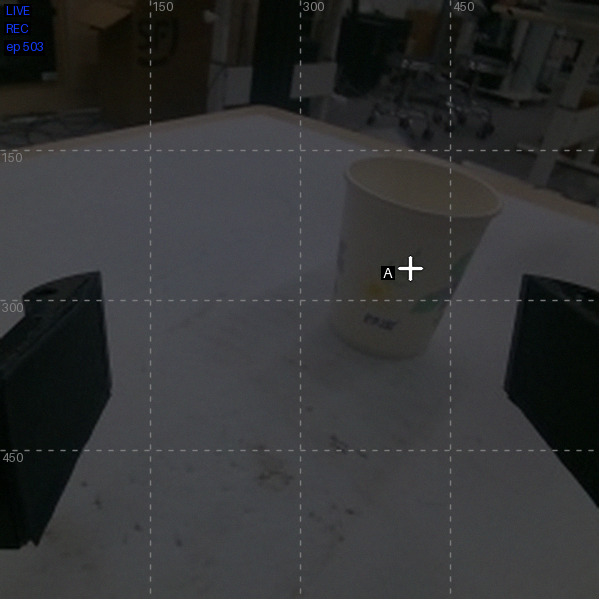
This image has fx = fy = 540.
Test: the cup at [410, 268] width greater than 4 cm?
Yep

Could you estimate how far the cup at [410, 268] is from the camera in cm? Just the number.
23.1

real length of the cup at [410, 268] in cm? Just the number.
9.6

